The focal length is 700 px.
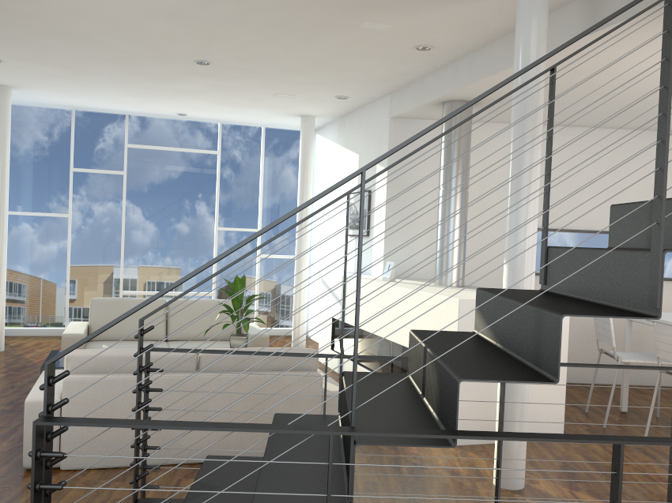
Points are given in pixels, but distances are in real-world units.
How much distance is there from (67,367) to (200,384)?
64 centimetres

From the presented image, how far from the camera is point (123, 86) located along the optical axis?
6130 millimetres

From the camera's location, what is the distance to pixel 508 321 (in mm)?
2155

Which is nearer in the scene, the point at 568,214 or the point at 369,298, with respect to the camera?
the point at 369,298

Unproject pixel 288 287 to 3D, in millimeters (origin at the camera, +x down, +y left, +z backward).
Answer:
(429, 554, -8259)

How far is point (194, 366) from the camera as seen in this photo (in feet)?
11.7

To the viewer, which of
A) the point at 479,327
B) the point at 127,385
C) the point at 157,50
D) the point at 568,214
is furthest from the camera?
the point at 568,214

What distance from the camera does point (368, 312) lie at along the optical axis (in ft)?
17.6

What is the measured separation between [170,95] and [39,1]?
2508 mm

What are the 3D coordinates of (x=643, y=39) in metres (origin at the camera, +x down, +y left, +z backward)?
(-1.04, -1.51, -3.43)

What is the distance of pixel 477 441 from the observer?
4043mm

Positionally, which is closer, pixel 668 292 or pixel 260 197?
pixel 668 292

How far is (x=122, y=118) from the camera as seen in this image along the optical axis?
764cm

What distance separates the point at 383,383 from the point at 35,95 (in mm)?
5613

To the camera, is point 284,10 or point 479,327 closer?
point 479,327

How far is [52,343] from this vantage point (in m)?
6.98

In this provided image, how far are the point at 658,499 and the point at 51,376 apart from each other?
9.30ft

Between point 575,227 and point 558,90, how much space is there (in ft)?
5.64

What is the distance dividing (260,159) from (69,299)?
2.60 meters

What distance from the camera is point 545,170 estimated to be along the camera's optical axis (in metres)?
2.60

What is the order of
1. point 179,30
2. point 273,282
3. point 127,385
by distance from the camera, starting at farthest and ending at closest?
point 273,282, point 179,30, point 127,385

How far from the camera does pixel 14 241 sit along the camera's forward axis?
7.35m

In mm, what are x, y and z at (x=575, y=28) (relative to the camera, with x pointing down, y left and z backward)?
(-1118, -1200, -3504)
